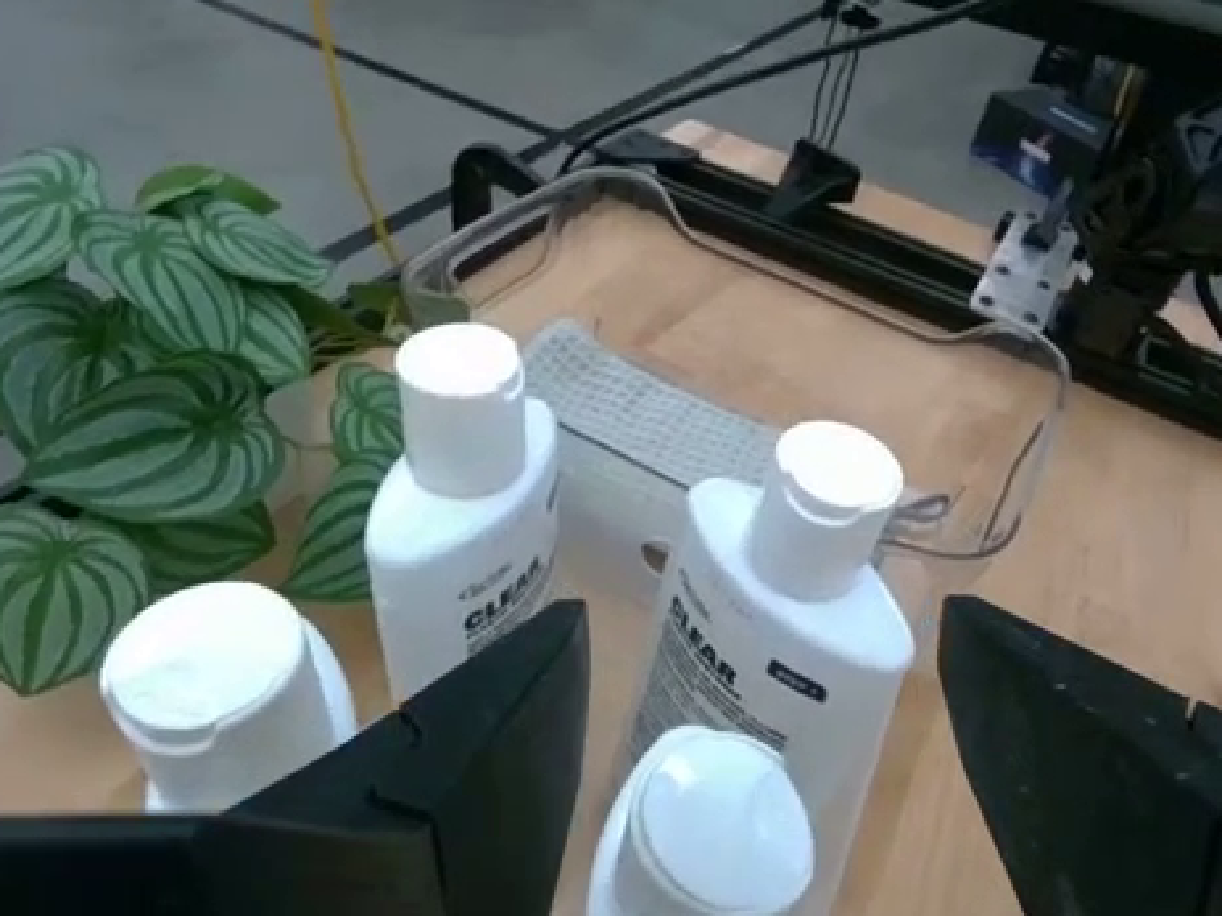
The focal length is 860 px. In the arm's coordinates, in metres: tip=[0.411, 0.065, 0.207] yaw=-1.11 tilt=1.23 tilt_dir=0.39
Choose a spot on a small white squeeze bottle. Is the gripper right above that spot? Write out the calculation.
Small white squeeze bottle: at (706, 848)
Where the gripper would land: (719, 735)
Gap right in the picture: about -0.002 m
Gap up in the picture: about -0.017 m
Picture right, in the arm's axes = (cos(yaw), sin(yaw)) = (cos(-1.11), sin(-1.11)) = (0.445, -0.896)
Picture up, in the arm's axes = (-sin(yaw), cos(yaw)) = (0.896, 0.445)
Move = gap right * picture right + gap up * picture up = -0.002 * (0.445, -0.896) + (-0.017) * (0.896, 0.445) = (-0.016, -0.006) m
New position = tip + move = (0.411, 0.065) + (-0.016, -0.006) = (0.395, 0.059) m
Length of the move = sqrt((-0.016)^2 + (-0.006)^2) = 0.017 m
Lined up (within 0.02 m)? 0.017 < 0.02, so yes
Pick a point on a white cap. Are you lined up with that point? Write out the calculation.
White cap: at (457, 360)
Where the gripper would land: (719, 735)
Gap right in the picture: about -0.053 m
Gap up in the picture: about 0.081 m
Picture right, in the arm's axes = (cos(yaw), sin(yaw)) = (cos(-1.11), sin(-1.11)) = (0.445, -0.896)
Picture up, in the arm's axes = (-sin(yaw), cos(yaw)) = (0.896, 0.445)
Move = gap right * picture right + gap up * picture up = -0.053 * (0.445, -0.896) + 0.081 * (0.896, 0.445) = (0.049, 0.084) m
New position = tip + move = (0.411, 0.065) + (0.049, 0.084) = (0.460, 0.149) m
Length of the move = sqrt(0.049^2 + 0.084^2) = 0.097 m
Lined up (within 0.02 m)? 0.097 >= 0.02, so no
